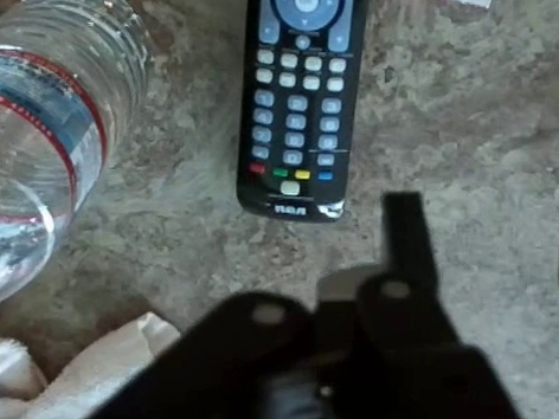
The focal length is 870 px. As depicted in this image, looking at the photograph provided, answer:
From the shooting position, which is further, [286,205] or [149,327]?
[149,327]

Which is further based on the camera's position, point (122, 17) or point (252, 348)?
point (122, 17)

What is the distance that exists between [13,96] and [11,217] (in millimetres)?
38

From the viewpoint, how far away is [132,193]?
0.424m

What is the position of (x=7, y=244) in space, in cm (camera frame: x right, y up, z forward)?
(-7.9, -1.0, 26.2)

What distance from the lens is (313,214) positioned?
1.261 ft

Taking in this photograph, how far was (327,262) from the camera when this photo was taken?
43.5 centimetres

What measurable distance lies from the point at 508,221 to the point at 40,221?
0.235 metres

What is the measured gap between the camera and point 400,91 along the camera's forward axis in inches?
15.21

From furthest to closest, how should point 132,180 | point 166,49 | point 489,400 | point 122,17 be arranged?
point 132,180, point 166,49, point 122,17, point 489,400

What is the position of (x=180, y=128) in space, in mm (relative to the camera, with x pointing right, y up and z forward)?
(-45, 38, 404)

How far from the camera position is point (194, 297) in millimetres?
452

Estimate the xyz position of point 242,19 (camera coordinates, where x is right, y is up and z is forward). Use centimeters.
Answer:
(-1.6, 8.3, 37.6)

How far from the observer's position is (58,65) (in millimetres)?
292

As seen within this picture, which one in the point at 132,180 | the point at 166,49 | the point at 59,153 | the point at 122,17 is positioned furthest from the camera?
the point at 132,180

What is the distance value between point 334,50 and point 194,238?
135mm

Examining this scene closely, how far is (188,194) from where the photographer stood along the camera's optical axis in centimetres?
42.1

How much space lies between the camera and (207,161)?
41.1cm

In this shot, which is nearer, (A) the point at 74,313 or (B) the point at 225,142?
(B) the point at 225,142

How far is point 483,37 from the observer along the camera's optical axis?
37.0 centimetres

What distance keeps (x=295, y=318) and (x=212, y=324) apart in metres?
0.011

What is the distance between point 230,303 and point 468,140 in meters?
0.290

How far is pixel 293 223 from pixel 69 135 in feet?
0.549
